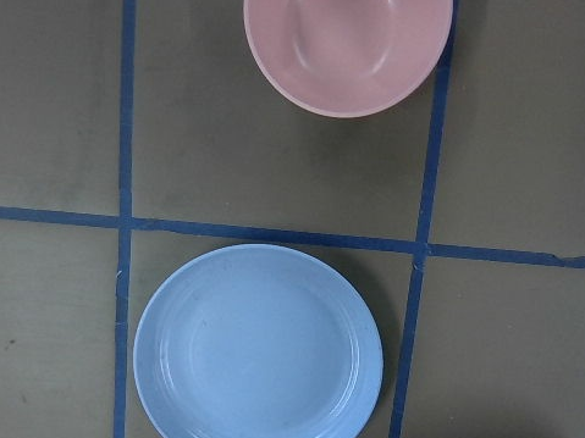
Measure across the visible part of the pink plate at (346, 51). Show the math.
Real span ≈ 12.4 cm
Edges: (252, 52), (441, 52)
Span in pixels = 441 - 252 = 189 px
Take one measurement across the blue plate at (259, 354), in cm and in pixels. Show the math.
Real span ≈ 19.8 cm
Edges: (134, 361), (381, 361)
Span in pixels = 381 - 134 = 247 px
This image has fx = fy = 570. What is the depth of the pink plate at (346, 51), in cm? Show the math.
Distance = focal length * real span / span in pixels = 570 * 12.4 / 189 = 37.4 cm
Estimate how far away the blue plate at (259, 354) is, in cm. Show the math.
Distance = focal length * real span / span in pixels = 570 * 19.8 / 247 = 45.7 cm
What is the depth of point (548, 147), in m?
0.433
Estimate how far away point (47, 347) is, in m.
0.481
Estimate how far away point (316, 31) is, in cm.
41.4
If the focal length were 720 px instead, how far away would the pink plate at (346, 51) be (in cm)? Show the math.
Distance = focal length * real span / span in pixels = 720 * 12.4 / 189 = 47.2 cm
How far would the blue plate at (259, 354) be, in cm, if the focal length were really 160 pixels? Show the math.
Distance = focal length * real span / span in pixels = 160 * 19.8 / 247 = 12.8 cm
